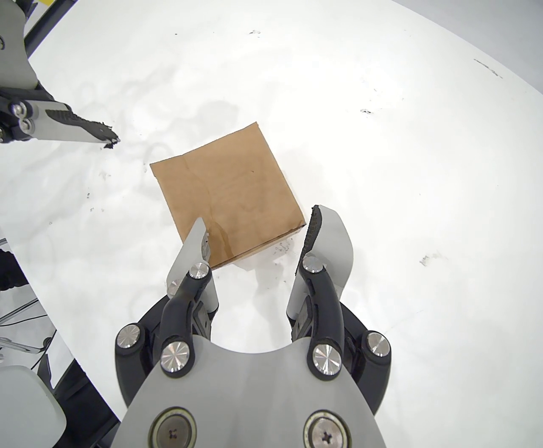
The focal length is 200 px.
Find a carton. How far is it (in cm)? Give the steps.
Location: (230, 195)
Endpoints: (174, 220), (282, 174)
Size in pixels = √((282 - 174)² + (220 - 174)²) = 117 px
True size ≈ 7.4 cm
Distance = focal length · true size / size in pixels = 200 · 7.4 / 117 = 12.6 cm
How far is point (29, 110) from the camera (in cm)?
10.6
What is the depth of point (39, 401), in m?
0.275
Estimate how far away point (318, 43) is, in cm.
22.7
